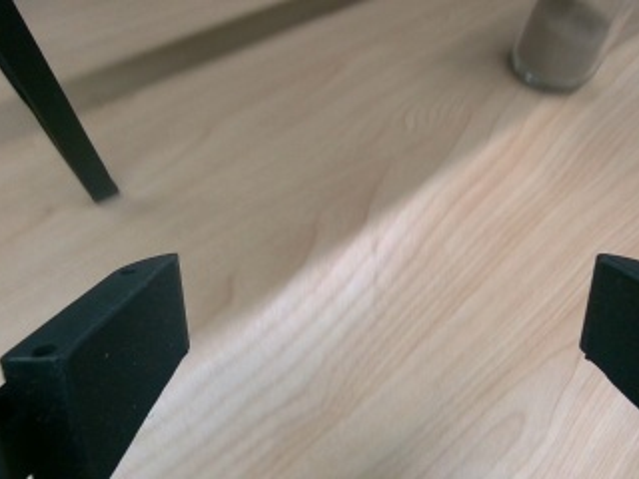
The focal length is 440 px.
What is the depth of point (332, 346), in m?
0.19
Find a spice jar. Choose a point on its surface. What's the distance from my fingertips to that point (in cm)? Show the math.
Where the fingertips would meet: pixel (382, 268), depth: about 11.4 cm
Spice jar: pixel (568, 34), depth: about 27.8 cm
Forward = object depth - fingertip depth = 27.8 - 11.4 = 16.4 cm
Right of the fingertips: about 13.4 cm
Down from the fingertips: about -14.0 cm
Total distance = sqrt(forward^2 + right^2 + down^2) = sqrt(16.4^2 + 13.4^2 + (-14.0)^2) = 25.4 cm
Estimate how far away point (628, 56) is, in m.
0.35
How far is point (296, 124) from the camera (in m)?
0.28
